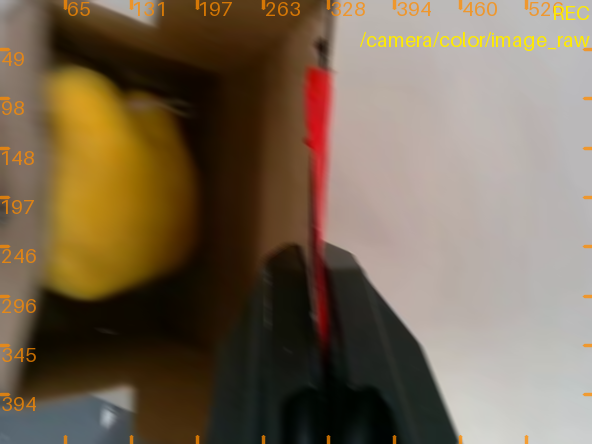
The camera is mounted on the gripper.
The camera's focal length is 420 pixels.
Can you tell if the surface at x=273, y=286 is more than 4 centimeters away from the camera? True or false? true
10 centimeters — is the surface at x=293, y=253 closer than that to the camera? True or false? true
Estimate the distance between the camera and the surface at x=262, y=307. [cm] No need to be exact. ~7 centimeters
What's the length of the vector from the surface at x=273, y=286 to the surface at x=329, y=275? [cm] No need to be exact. ~1 centimeter
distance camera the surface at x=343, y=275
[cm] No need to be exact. ~7 centimeters
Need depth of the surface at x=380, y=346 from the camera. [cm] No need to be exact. ~6 centimeters
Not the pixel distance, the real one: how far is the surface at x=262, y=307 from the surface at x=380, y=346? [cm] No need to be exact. ~2 centimeters
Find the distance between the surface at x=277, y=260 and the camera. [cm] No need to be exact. ~8 centimeters
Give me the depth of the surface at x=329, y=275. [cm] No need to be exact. ~7 centimeters
